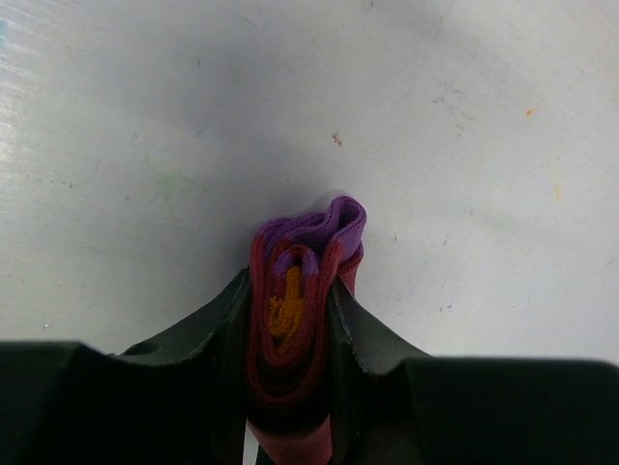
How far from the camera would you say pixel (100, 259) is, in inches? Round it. 5 in
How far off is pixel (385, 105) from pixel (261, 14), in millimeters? 58 mm
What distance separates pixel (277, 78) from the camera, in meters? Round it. 0.12 m
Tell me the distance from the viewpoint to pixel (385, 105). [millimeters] 147 mm
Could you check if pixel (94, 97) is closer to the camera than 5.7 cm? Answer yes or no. no
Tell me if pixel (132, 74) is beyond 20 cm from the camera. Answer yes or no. no
